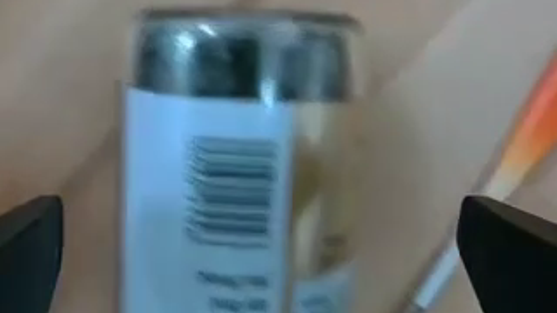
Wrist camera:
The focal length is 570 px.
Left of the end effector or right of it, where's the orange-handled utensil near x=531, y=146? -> Right.
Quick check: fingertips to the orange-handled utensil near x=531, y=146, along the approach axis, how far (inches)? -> Approx. 2.3 in.
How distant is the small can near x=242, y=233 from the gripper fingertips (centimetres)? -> Approx. 0.6 cm.
